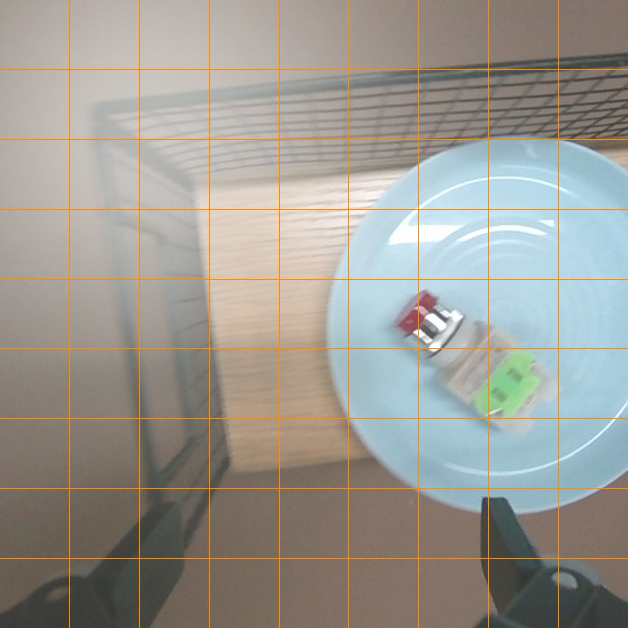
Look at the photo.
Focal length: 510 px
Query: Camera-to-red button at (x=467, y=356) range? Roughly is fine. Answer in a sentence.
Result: I'd estimate 294mm.
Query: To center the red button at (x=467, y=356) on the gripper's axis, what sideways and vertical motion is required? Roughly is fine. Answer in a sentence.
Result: Move 69mm to the right and 29mm up to align with the red button at (x=467, y=356).
